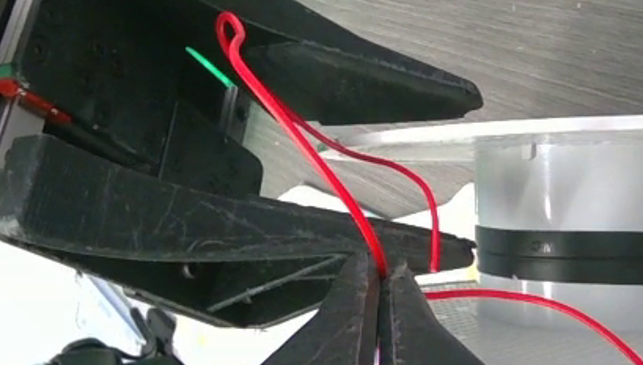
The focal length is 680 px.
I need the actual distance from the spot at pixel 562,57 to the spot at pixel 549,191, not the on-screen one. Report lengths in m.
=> roughly 0.203 meters
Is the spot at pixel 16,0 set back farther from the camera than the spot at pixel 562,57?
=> no
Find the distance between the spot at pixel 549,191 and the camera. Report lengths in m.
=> roughly 0.188 meters
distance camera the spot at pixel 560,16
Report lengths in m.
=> roughly 0.367 meters
